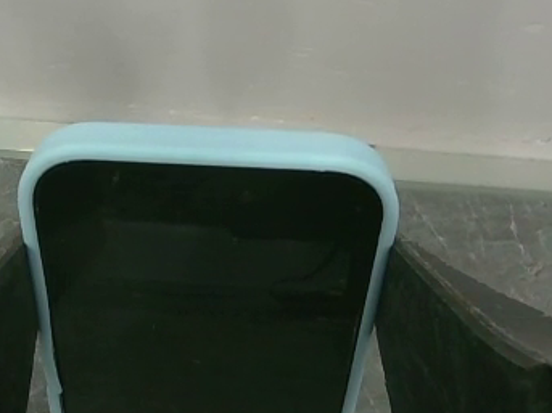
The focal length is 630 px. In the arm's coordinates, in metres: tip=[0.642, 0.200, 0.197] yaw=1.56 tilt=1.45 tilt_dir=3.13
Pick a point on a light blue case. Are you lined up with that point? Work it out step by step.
Light blue case: pixel (210, 145)
Spot straight below the gripper: (210, 240)
Offset right in the picture ≈ -0.002 m
Offset up in the picture ≈ 0.003 m
Picture right, in the arm's axes = (cos(yaw), sin(yaw)) = (cos(1.56), sin(1.56)) = (0.011, 1.000)
Picture up, in the arm's axes = (-sin(yaw), cos(yaw)) = (-1.000, 0.011)
Move = offset right × picture right + offset up × picture up = -0.002 × (0.011, 1.000) + 0.003 × (-1.000, 0.011) = (-0.003, -0.002) m
New position = tip + move = (0.642, 0.200) + (-0.003, -0.002) = (0.639, 0.198) m
Length of the move = √((-0.003)² + (-0.002)²) = 0.004 m
Lined up (within 0.02 m)? 0.004 < 0.02, so yes
